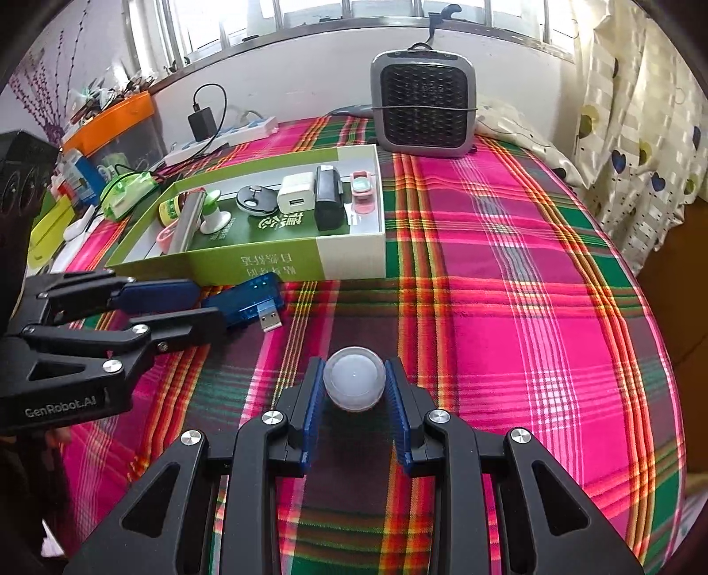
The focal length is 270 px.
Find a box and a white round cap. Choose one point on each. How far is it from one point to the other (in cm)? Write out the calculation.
Box: pixel (286, 244), depth ≈ 14.6 cm
White round cap: pixel (355, 374), depth ≈ 11.3 cm
Difference across the image ≈ 7.3 cm
Depth difference = 14.6 - 11.3 = 3.3 cm
Total distance = √(difference across the image² + depth difference²) = √(7.3² + 3.3²) = 8.0 cm
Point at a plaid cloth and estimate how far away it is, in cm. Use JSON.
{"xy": [507, 306], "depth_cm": 14.3}
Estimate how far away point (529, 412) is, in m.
0.104
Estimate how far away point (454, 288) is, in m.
0.156
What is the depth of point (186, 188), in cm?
25.9
